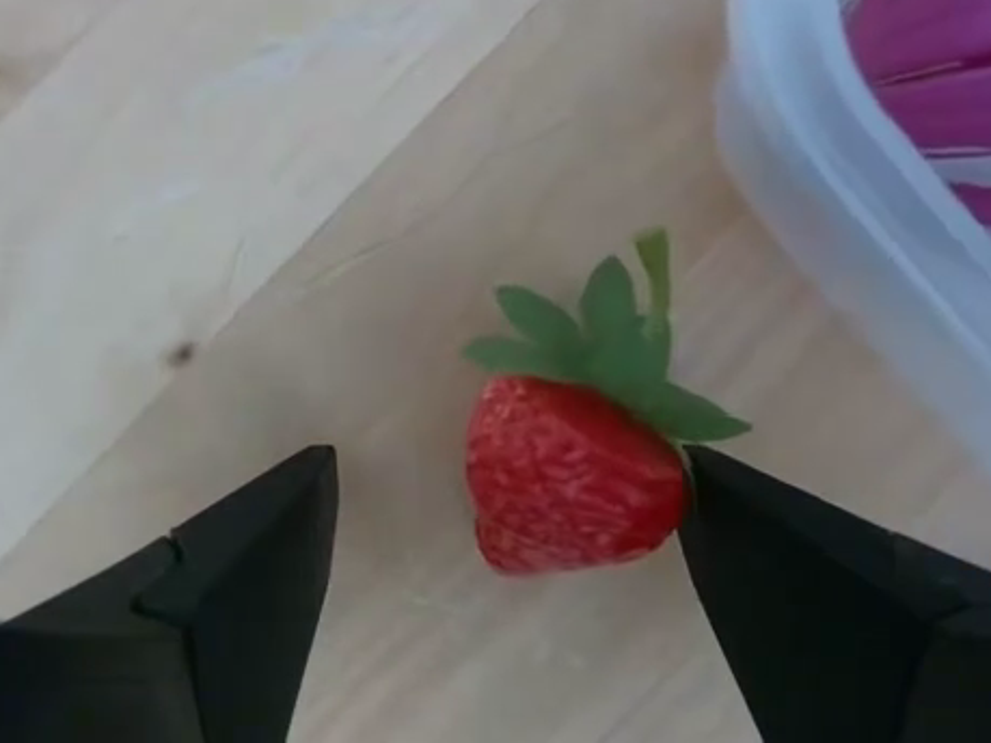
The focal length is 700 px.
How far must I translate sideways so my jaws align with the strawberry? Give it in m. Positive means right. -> 0.009
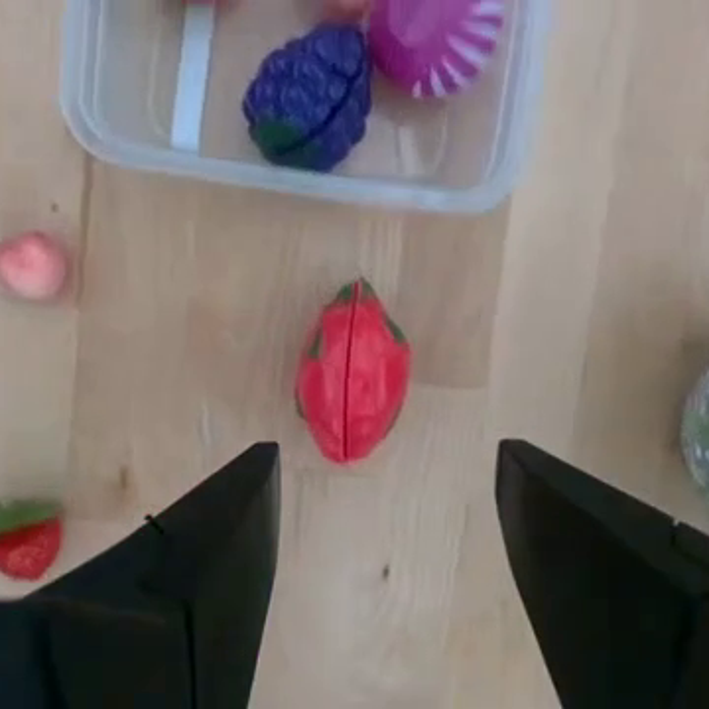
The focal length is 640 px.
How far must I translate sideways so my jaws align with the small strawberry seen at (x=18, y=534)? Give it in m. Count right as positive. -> -0.139
